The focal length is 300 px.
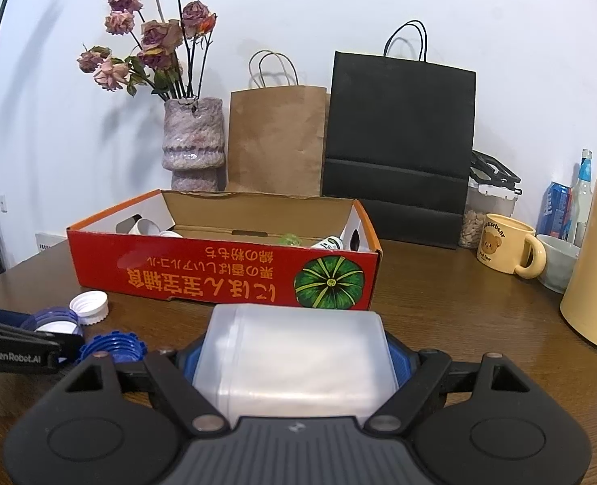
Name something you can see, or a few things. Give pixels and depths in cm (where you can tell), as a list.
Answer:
- yellow bear mug (507, 248): 39.0 cm
- frosted white plastic container (297, 359): 9.8 cm
- black bag (398, 142): 46.8 cm
- brown paper bag (277, 138): 55.4 cm
- tall cream jug (596, 254)

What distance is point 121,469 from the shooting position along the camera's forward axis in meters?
0.034

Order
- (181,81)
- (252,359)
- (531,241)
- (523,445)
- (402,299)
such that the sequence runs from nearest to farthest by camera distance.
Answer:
1. (523,445)
2. (252,359)
3. (402,299)
4. (531,241)
5. (181,81)

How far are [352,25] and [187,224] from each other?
1.717ft

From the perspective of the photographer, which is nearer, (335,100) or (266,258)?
(266,258)

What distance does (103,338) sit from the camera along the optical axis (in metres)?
0.183

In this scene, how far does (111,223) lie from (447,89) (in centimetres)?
55.4

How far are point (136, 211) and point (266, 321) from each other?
1.216ft

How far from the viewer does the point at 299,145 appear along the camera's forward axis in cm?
54.7

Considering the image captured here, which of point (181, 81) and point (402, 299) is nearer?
point (402, 299)

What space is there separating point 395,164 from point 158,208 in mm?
401

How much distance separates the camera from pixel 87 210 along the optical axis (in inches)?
31.95

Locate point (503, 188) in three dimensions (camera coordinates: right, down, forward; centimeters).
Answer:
(36.5, -10.3, 44.1)

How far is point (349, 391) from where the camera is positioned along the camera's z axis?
8.4cm

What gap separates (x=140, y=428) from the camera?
0.047 meters

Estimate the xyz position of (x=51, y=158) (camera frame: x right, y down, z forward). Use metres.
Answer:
(-0.896, -0.326, 0.788)

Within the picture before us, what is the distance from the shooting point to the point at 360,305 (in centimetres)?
25.8

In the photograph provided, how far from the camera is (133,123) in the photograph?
2.240 feet
